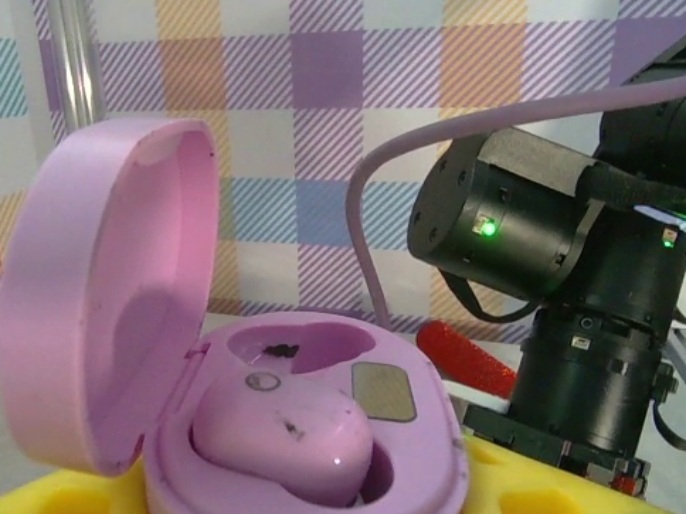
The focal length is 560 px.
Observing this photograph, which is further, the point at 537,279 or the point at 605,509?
the point at 537,279

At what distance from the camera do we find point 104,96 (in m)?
0.734

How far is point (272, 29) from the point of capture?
662 mm

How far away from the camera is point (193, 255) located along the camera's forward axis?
9.7cm

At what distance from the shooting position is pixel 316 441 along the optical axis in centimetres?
6.2

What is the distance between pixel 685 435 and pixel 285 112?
530mm

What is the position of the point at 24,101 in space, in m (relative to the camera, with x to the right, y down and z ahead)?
(-0.391, -0.192, 0.653)

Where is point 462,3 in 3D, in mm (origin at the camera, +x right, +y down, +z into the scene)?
(130, -276, 613)

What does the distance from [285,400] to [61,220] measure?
32 millimetres

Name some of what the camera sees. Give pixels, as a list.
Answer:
- lid (105, 298)

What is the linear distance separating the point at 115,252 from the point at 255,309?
2.385 feet

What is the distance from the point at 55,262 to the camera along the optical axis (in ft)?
0.169

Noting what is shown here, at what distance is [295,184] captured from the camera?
0.719m

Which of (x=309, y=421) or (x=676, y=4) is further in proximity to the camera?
(x=676, y=4)

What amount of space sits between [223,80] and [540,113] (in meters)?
0.575

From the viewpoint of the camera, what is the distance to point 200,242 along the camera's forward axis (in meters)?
0.097

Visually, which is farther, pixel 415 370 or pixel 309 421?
pixel 415 370

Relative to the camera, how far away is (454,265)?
244 millimetres
